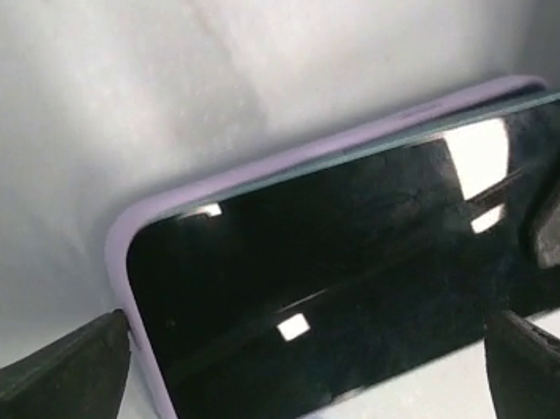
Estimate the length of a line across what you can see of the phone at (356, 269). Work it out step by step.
Real size ~ 12.0 cm
Opposite edges: (136, 348), (529, 209)
Apparent size = sqrt((529 - 136)**2 + (348 - 209)**2) = 417 px
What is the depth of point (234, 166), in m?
0.160
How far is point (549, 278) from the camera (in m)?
0.197
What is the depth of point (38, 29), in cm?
13.1
